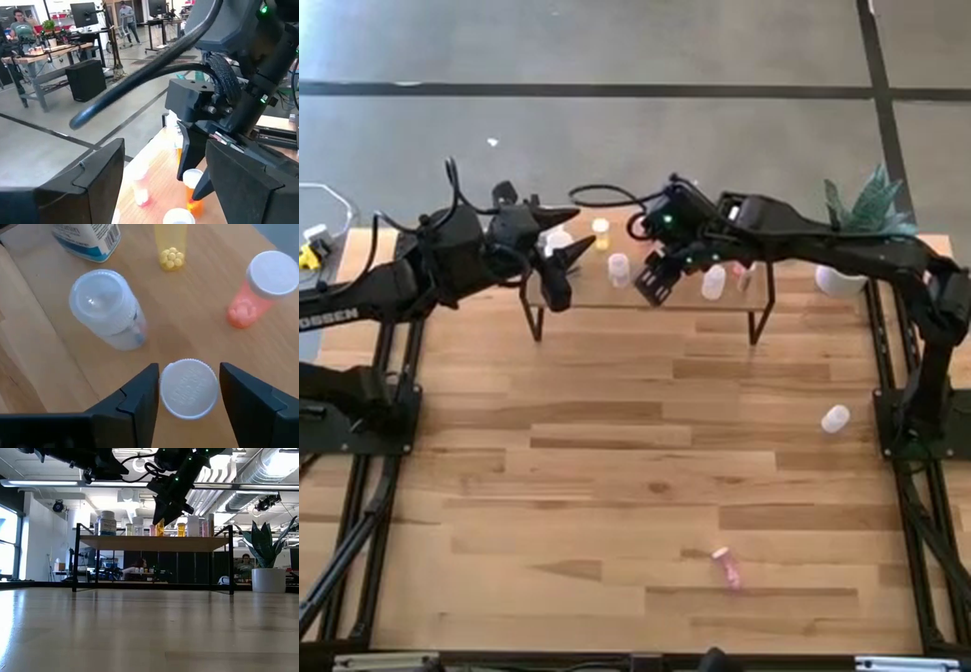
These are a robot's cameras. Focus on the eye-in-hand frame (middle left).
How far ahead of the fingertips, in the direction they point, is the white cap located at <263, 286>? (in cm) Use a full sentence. Ignoring sideways offset, the white cap located at <263, 286> is ahead of the fingertips along the tool axis by 0.8 cm.
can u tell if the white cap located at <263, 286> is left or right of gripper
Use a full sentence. To bring the tool in line with the white cap located at <263, 286>, nudge it right.
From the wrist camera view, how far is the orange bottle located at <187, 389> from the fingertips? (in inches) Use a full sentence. Distance from the claw tips to the orange bottle located at <187, 389> is estimated at 0.9 in.
